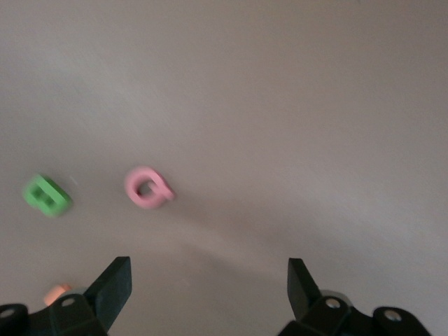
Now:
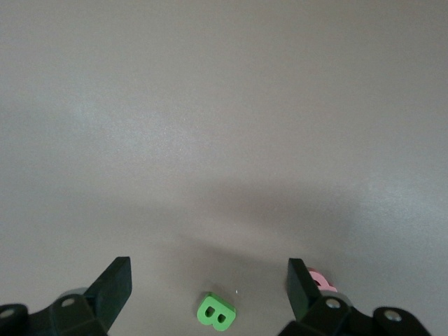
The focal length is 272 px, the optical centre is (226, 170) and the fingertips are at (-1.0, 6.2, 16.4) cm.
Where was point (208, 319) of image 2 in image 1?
[35, 200]
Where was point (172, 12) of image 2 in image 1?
out of view
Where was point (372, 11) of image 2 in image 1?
out of view
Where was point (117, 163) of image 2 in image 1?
out of view
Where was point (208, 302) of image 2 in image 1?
[37, 181]
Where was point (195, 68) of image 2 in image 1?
out of view
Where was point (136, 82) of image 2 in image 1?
out of view
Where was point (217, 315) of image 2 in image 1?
[46, 198]
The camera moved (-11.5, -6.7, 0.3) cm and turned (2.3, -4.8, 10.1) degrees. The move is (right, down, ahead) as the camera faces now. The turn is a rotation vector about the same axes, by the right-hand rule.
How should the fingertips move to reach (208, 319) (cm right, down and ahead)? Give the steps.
In image 1: (35, 200)
Lens distortion: small
With the camera's turn undone = (35, 200) rotated by (-2.3, 4.8, -10.1) degrees = (74, 239)
Disparity in x = 74 − 208 = -134 px
Pixels from centre = 74 − 226 = -152 px
Depth = (focal length × move right − pixels from centre × move ahead) ÷ disparity = (272 × (-11.5) − (-152) × 0.3) ÷ (-134) = (-3128 − (-45.6)) ÷ (-134) = -3082.4 ÷ (-134) = 23.0 cm
Right of the camera = (x − centre x) × depth ÷ focal length = (208 − 226) × 23.0 ÷ 272 = -1.5 cm
Down from the camera = (y − centre y) × depth ÷ focal length = (319 − 170) × 23.0 ÷ 272 = 12.6 cm
Offset = (right, down, depth) − fingertips = (-1.5, 12.6, 23.0) − (-1.0, 6.2, 16.4) = (-0.5, 6.4, 6.6) cm
Between the fingers? no
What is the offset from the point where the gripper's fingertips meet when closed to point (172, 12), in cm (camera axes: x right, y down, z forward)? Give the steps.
In image 1: out of view, so can't triangulate
Depth ≈ 24.5 cm
Right of the camera ≈ -4.9 cm
Down from the camera ≈ -14.4 cm
Offset = (right, down, depth) − fingertips = (-4.9, -14.4, 24.5) − (-1.0, 6.2, 16.4) = (-3.9, -20.6, 8.1) cm
Between the fingers? no
